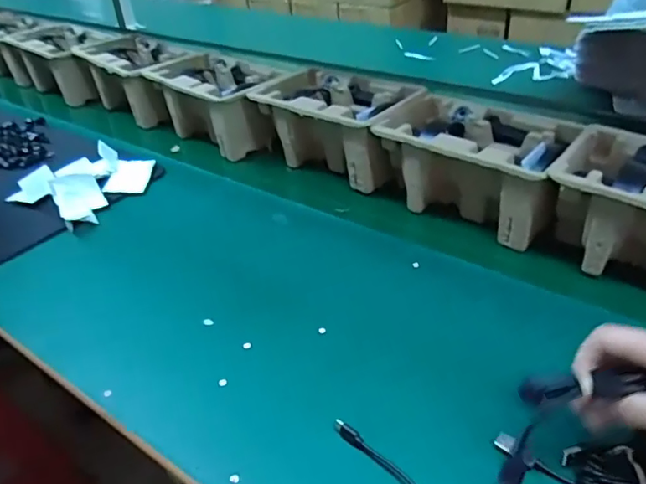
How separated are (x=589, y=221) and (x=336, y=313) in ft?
0.895

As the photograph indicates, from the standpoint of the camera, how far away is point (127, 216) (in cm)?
71.0

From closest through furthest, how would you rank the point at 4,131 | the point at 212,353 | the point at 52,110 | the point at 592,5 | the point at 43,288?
1. the point at 212,353
2. the point at 43,288
3. the point at 4,131
4. the point at 52,110
5. the point at 592,5

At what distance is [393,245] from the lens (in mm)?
617

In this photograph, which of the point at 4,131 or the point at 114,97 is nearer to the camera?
the point at 4,131

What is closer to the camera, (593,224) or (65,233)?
(593,224)

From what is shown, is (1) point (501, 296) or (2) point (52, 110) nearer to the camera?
(1) point (501, 296)

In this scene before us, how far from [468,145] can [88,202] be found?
49.1 centimetres

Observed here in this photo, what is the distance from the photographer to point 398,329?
516 mm

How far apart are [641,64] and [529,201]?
1.385 feet

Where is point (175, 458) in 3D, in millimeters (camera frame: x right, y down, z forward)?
(-115, 169, 410)

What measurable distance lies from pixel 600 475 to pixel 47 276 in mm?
579

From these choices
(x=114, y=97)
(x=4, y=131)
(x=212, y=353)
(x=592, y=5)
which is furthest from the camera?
(x=592, y=5)

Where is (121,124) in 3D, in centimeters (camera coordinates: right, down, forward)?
(-39.9, -23.3, 104.4)

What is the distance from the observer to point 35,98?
3.769 ft

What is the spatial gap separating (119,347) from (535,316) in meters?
0.403

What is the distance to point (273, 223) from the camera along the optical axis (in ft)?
2.190

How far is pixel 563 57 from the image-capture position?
108.9 cm

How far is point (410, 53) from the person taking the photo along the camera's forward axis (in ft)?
3.989

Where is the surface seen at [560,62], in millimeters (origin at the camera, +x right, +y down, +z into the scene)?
(487, -369, 1072)

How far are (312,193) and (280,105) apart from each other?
0.422ft

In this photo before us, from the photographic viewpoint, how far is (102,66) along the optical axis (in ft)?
3.038

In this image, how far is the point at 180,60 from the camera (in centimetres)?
95.2
